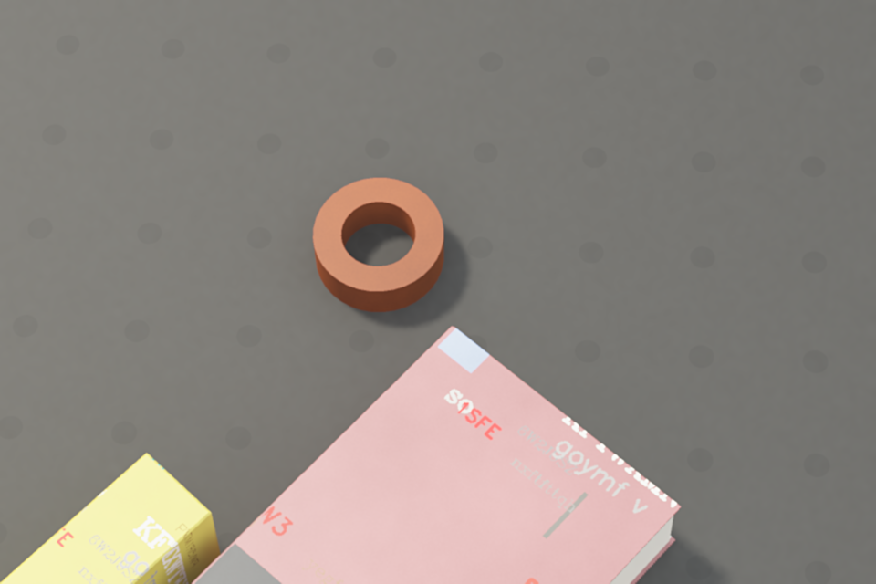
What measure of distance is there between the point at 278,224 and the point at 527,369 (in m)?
0.13

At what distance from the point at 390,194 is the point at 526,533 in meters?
0.17

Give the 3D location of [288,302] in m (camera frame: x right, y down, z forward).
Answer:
(-0.064, 0.005, 1.117)

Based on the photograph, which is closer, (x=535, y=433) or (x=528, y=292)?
(x=535, y=433)

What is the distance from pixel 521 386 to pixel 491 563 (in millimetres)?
79

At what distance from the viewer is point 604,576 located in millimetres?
1018

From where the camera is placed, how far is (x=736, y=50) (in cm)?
117.5

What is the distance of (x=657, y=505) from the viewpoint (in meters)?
1.03

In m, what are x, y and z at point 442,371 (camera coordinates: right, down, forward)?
(0.002, 0.033, 1.061)

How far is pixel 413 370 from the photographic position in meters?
1.06

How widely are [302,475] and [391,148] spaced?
180mm

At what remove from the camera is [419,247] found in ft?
3.63

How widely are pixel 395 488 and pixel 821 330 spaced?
203mm

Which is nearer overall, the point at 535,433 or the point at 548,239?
the point at 535,433

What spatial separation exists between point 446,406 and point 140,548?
0.14m

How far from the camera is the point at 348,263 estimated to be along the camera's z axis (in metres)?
1.10

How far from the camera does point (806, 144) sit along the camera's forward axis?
3.776ft

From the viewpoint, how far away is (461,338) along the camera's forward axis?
106.9 cm

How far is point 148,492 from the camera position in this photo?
3.365 ft

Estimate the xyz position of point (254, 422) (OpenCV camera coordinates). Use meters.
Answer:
(-0.077, 0.055, 1.090)

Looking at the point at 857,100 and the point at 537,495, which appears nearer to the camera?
the point at 537,495
